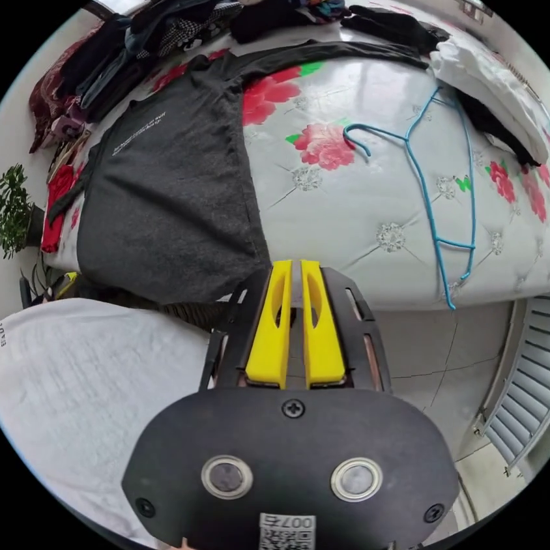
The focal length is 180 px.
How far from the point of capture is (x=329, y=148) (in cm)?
18.5

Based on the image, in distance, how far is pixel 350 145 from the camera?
0.179 m

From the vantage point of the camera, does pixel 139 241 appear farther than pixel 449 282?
Yes

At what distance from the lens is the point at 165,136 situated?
247 millimetres

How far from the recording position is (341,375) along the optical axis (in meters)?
0.057

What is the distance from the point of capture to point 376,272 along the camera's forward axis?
178 millimetres

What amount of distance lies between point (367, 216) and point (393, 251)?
0.159 ft

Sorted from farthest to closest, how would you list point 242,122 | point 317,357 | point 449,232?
point 242,122 → point 449,232 → point 317,357

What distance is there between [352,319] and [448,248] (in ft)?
0.631

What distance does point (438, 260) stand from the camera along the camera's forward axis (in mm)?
157

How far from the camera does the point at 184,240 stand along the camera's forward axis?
222 mm

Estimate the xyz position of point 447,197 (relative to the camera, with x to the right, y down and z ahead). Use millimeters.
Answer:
(213, -94, 151)

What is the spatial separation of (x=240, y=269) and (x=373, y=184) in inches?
7.10

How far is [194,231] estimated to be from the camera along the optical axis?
0.220 metres

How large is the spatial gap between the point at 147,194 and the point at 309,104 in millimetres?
292

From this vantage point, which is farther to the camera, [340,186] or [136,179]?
[136,179]

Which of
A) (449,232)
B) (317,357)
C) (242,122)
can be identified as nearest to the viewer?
(317,357)

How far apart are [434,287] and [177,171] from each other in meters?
0.392

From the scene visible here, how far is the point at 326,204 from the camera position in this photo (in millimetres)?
187

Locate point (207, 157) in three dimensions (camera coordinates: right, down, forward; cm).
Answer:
(-10.0, -16.7, 22.3)

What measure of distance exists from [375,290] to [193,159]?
30.6cm

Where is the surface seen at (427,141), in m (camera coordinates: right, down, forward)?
(0.206, -0.182, 0.152)

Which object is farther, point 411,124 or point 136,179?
point 136,179
